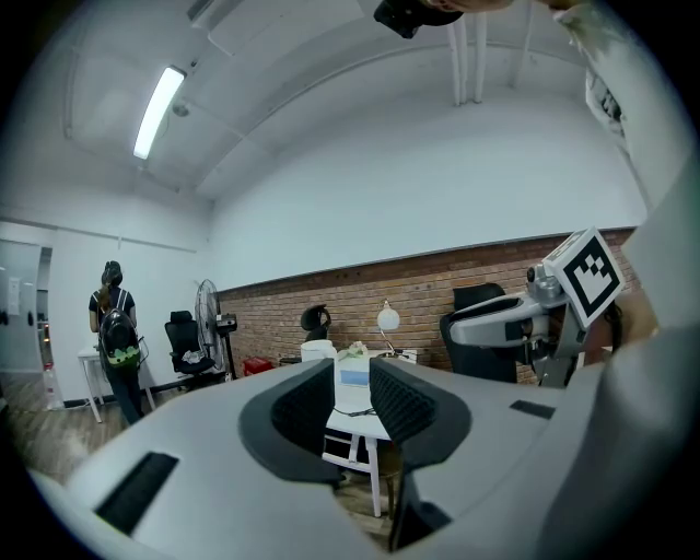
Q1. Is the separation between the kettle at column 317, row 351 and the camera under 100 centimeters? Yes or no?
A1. Yes

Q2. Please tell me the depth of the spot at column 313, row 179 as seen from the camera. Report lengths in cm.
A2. Around 136.9 centimeters

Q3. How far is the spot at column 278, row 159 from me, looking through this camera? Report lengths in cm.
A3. Around 158.7 centimeters

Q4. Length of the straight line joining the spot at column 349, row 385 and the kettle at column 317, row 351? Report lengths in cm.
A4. Around 30.9 centimeters

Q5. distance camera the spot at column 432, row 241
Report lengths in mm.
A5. Around 995 millimeters

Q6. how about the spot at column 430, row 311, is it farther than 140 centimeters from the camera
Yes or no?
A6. No

